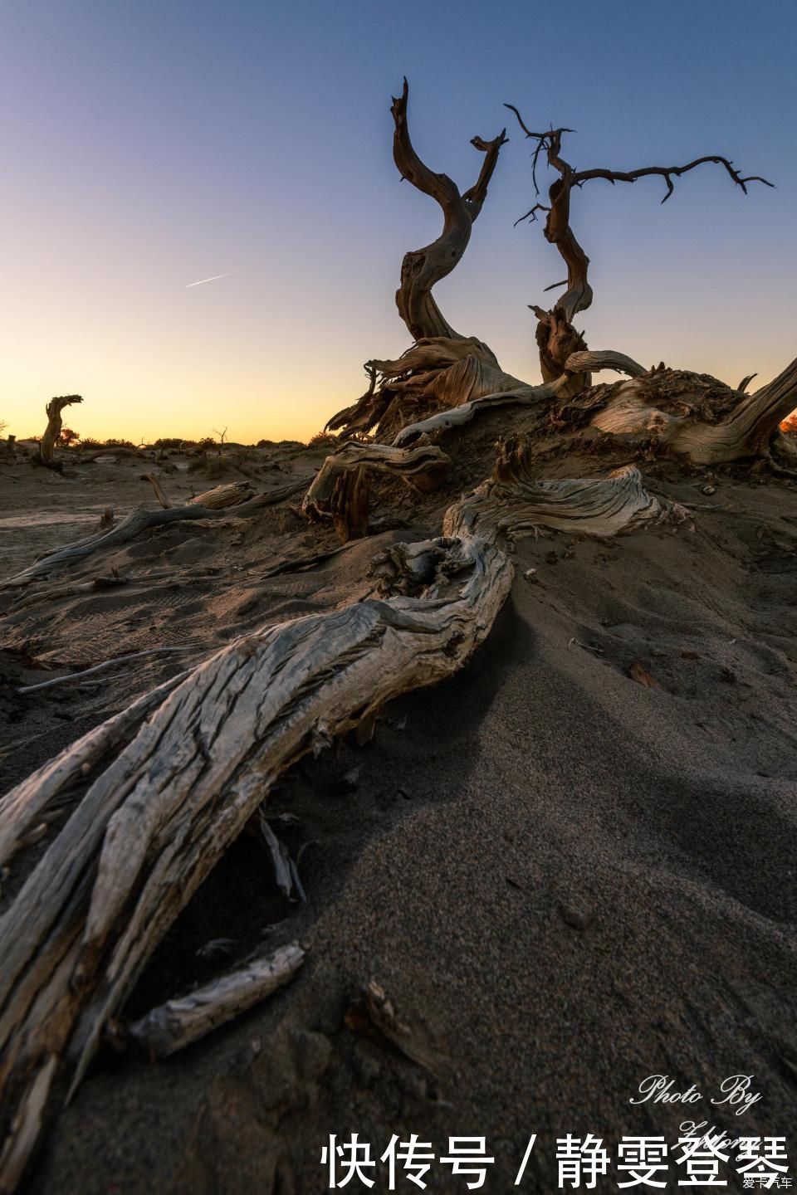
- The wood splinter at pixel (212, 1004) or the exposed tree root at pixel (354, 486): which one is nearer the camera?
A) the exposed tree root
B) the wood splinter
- B
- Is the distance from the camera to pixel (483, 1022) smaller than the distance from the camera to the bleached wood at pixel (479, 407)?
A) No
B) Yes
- B
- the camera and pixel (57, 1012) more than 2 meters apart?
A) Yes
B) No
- B
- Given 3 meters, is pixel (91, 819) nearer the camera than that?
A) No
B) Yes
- B
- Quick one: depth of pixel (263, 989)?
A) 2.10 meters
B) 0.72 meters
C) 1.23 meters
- C
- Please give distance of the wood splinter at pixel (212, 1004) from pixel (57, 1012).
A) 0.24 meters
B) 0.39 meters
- A
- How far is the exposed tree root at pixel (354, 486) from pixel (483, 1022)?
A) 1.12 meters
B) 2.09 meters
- B
